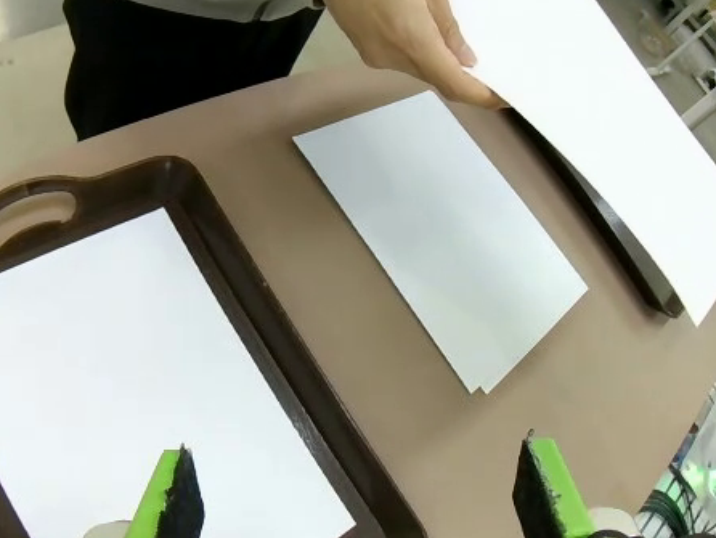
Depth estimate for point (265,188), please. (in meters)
The camera is 0.515 meters from point (265,188).

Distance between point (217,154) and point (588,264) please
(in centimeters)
~44.2 centimeters

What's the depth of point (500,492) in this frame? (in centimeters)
Point (500,492) sits about 48.1 centimeters away.

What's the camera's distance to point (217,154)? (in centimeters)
50.9 centimeters or so.

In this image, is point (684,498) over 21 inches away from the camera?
Yes.

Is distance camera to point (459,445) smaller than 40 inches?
Yes.

